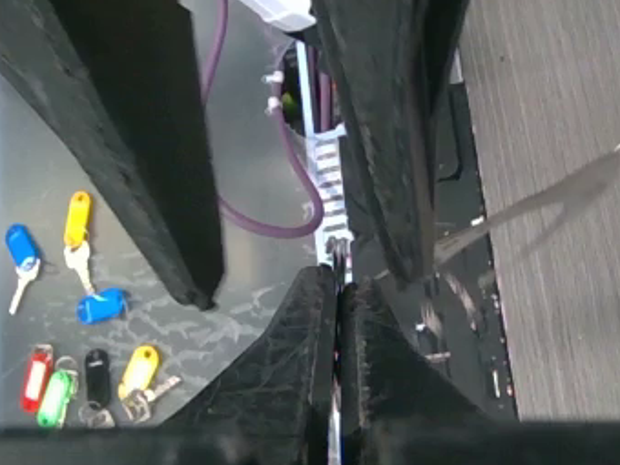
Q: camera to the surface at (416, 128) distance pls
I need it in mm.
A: around 117 millimeters
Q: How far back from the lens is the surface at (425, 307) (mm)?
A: around 546 millimeters
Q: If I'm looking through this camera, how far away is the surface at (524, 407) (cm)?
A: around 50.7 centimeters
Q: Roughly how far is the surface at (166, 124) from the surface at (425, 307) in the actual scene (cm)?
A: around 43.0 centimeters
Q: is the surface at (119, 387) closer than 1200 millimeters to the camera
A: yes
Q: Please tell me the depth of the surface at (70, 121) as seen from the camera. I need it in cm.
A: around 12.0 centimeters
